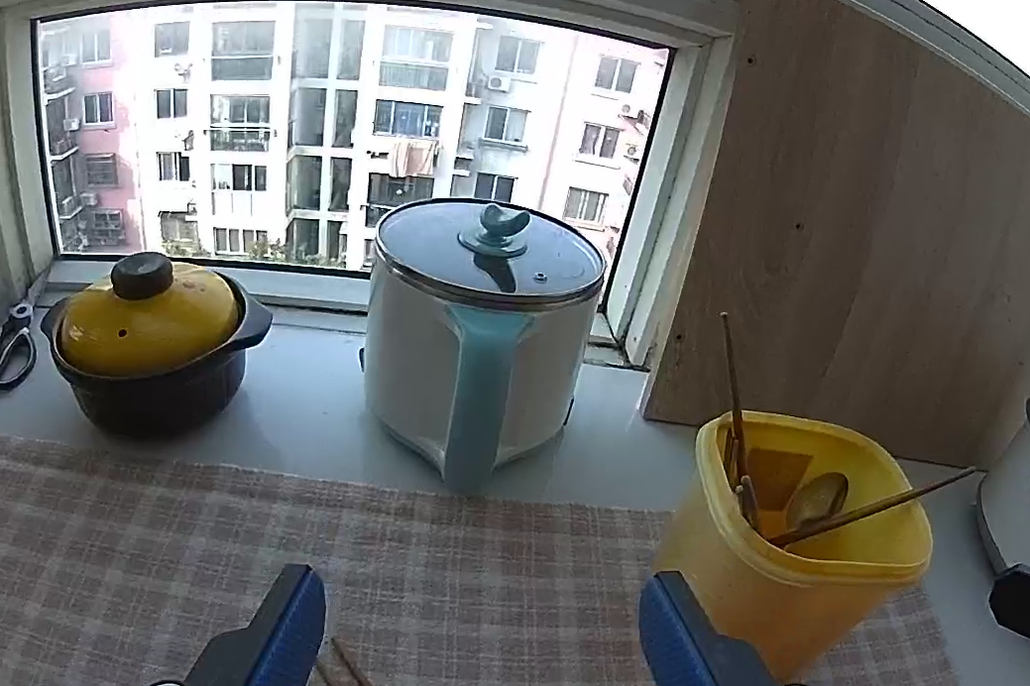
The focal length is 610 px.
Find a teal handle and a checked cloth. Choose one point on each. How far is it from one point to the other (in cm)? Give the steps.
Teal handle: at (485, 351), depth: about 35.3 cm
Checked cloth: at (29, 590), depth: about 30.7 cm
Offset across the image: about 33.1 cm
Depth offset = 35.3 - 30.7 = 4.6 cm
Total distance = sqrt(offset across the image^2 + depth offset^2) = sqrt(33.1^2 + 4.6^2) = 33.4 cm
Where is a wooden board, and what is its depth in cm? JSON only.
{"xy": [871, 273], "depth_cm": 46.1}
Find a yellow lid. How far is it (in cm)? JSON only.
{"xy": [147, 351], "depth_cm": 37.9}
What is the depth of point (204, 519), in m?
0.38
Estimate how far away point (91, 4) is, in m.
0.38
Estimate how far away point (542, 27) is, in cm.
45.1
